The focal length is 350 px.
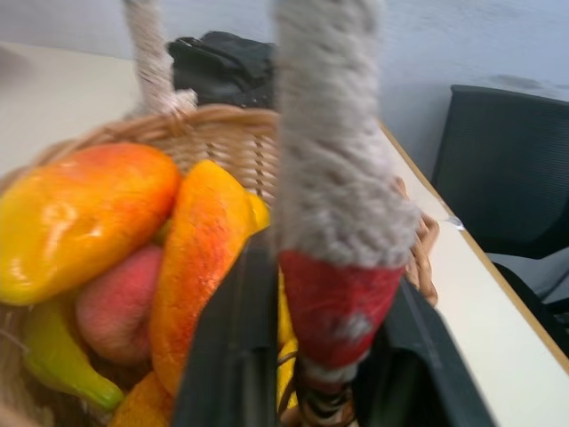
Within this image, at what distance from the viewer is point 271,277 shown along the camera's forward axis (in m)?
0.069

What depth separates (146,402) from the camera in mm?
137

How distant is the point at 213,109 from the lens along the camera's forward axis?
23.1cm

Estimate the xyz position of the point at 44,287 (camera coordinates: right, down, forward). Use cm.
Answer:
(-9.2, 3.0, 13.7)

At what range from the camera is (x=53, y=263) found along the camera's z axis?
0.139 meters

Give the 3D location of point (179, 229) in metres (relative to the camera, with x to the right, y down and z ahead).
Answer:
(-0.045, 0.007, 0.156)

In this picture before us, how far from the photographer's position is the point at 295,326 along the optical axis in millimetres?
63

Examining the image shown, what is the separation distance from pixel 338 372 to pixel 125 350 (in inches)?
4.97

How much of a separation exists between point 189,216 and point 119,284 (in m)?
0.043

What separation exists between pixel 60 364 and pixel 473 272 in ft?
1.008

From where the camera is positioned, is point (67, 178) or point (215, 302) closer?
point (215, 302)

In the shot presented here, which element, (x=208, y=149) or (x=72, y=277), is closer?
(x=72, y=277)

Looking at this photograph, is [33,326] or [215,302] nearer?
[215,302]

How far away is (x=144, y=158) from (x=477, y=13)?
0.821 meters

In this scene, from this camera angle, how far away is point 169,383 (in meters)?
0.129

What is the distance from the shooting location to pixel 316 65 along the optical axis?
0.053m

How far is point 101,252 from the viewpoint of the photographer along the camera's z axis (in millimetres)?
152
